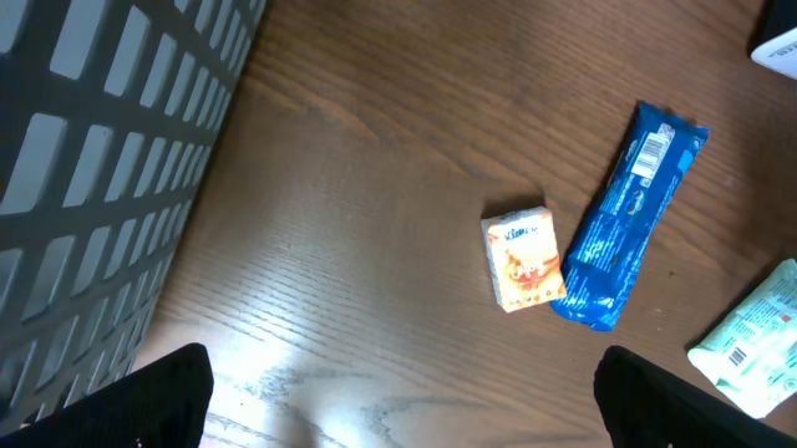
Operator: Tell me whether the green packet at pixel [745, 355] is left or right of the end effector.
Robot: Right
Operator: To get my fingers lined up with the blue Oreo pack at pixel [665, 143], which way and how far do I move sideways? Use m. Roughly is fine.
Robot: Right: 0.21 meters
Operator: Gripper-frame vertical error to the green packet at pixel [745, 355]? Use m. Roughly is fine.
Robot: Down: 0.19 meters
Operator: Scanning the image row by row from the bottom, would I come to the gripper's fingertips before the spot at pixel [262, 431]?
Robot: No
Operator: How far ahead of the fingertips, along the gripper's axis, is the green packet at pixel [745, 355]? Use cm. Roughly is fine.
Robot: 20 centimeters
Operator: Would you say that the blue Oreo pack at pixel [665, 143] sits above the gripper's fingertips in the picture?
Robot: Yes
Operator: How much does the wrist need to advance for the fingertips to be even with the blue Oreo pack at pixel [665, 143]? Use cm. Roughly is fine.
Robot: 24 centimeters
